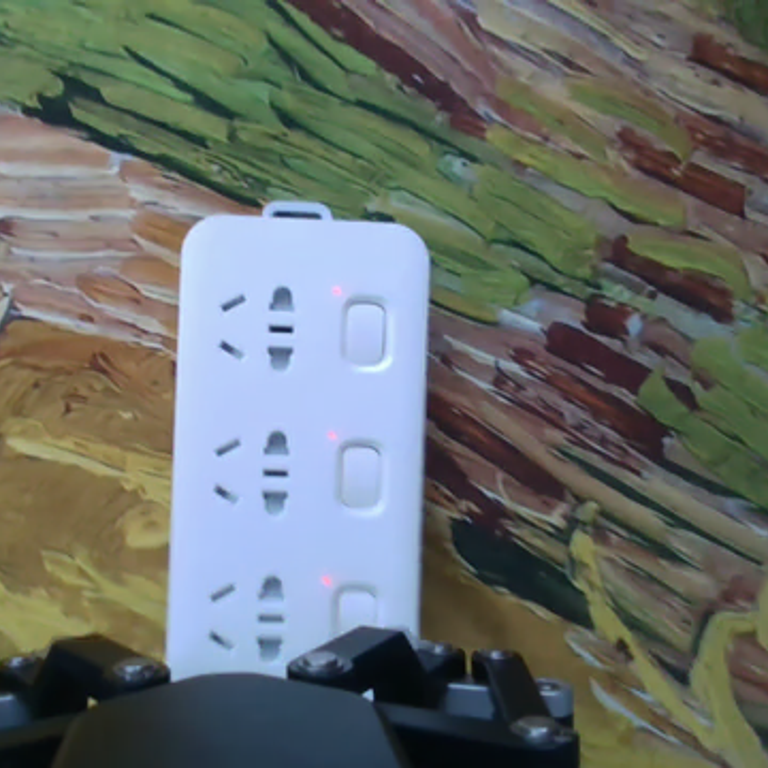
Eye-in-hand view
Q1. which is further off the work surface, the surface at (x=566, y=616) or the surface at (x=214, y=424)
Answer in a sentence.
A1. Of the surface at (x=566, y=616) and the surface at (x=214, y=424), the surface at (x=214, y=424) is higher.

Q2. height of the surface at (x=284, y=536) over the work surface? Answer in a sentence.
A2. The surface at (x=284, y=536) is 2.9 cm above the work surface.

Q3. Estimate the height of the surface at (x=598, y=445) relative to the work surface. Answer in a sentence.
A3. Relative to the work surface, the height of the surface at (x=598, y=445) is 0.0 cm.

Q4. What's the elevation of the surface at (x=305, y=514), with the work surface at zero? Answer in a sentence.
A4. Measured up from the work surface, the surface at (x=305, y=514) is at 2.9 cm.

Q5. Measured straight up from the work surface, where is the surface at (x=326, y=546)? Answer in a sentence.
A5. Relative to the work surface, the height of the surface at (x=326, y=546) is 2.9 cm.

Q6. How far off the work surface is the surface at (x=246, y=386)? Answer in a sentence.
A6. The surface at (x=246, y=386) is 2.9 cm above the work surface.

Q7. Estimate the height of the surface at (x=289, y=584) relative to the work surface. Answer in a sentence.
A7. Measured up from the work surface, the surface at (x=289, y=584) is at 2.9 cm.

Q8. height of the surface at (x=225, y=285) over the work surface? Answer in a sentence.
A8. The surface at (x=225, y=285) is 2.8 cm above the work surface.

